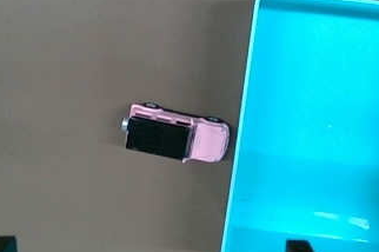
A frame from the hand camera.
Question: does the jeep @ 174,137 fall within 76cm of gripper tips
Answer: Yep.

